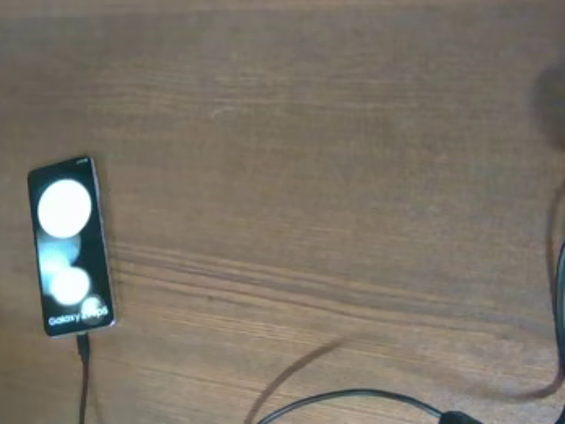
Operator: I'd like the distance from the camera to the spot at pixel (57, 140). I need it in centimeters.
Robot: around 50.1 cm
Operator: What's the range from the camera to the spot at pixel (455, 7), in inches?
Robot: around 19.3 in
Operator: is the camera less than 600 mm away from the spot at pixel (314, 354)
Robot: yep
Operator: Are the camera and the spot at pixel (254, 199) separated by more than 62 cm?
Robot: nope
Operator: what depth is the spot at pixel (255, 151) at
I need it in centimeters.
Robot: around 47.7 cm
